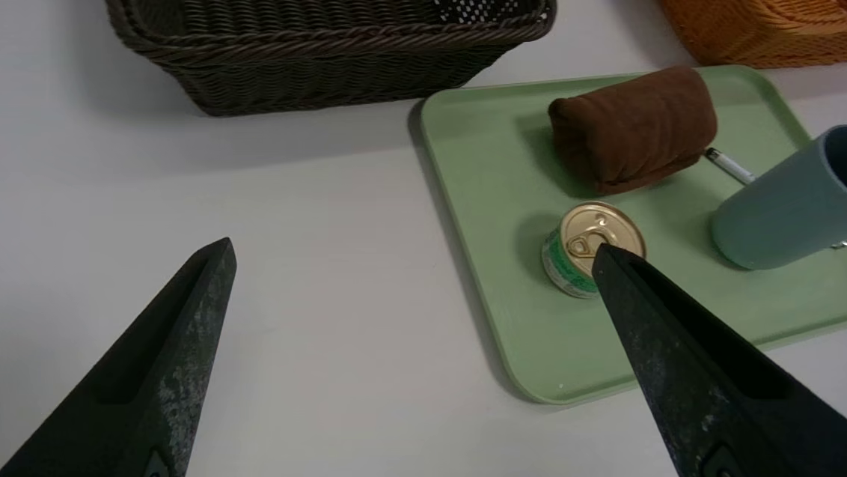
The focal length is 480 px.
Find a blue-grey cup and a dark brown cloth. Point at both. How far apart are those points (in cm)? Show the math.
Blue-grey cup: at (780, 222), depth ≈ 34.2 cm
Dark brown cloth: at (634, 129), depth ≈ 35.9 cm
Gap across the image ≈ 12.0 cm
Depth gap = 35.9 - 34.2 = 1.7 cm
Straight-line distance = √(gap across the image² + depth gap²) = √(12.0² + 1.7²) = 12.1 cm
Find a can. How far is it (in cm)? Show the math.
Position in the image: (594, 223)
Edges: (551, 279), (627, 217)
Size in the image = √((627 - 551)² + (279 - 217)²) = 98 px
Actual size ≈ 7.2 cm
Depth = focal length × actual size / size in the image = 480 × 7.2 / 98 = 35.3 cm
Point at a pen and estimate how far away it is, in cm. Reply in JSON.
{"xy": [720, 159], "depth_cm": 43.2}
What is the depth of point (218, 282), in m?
0.110
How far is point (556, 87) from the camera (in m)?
0.439
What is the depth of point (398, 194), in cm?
37.7
